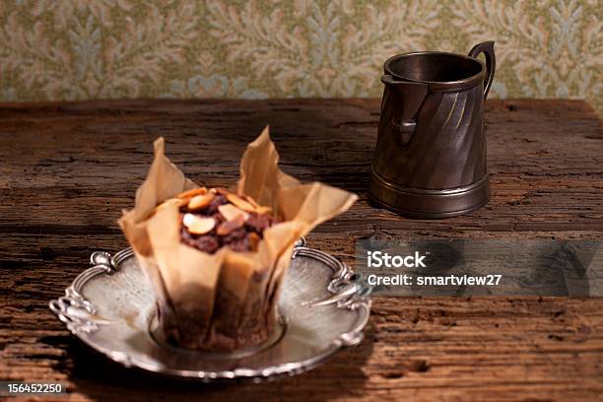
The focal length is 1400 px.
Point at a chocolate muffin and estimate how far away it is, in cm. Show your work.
Position in the image: (222, 220)
Endpoints: (180, 215), (277, 222)
Apparent size = √((277 − 180)² + (222 − 215)²) = 97 px
Actual size ≈ 5.2 cm
Depth = focal length × actual size ÷ apparent size = 1400 × 5.2 ÷ 97 = 75.1 cm
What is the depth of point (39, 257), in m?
0.866
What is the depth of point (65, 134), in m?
1.075
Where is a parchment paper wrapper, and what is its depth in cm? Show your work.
Position in the image: (223, 275)
Endpoints: (160, 324), (294, 178)
Apparent size = √((294 − 160)² + (324 − 178)²) = 198 px
Actual size ≈ 10.4 cm
Depth = focal length × actual size ÷ apparent size = 1400 × 10.4 ÷ 198 = 73.5 cm
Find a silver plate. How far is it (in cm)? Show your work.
Position in the image: (286, 353)
Endpoints: (58, 317), (366, 320)
Apparent size = √((366 − 58)² + (320 − 317)²) = 308 px
Actual size ≈ 16.6 cm
Depth = focal length × actual size ÷ apparent size = 1400 × 16.6 ÷ 308 = 75.5 cm
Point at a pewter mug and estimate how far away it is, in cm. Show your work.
Position in the image: (433, 134)
Endpoints: (419, 217), (446, 53)
Apparent size = √((446 − 419)² + (217 − 53)²) = 166 px
Actual size ≈ 10.8 cm
Depth = focal length × actual size ÷ apparent size = 1400 × 10.8 ÷ 166 = 91.1 cm
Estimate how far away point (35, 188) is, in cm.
97.1
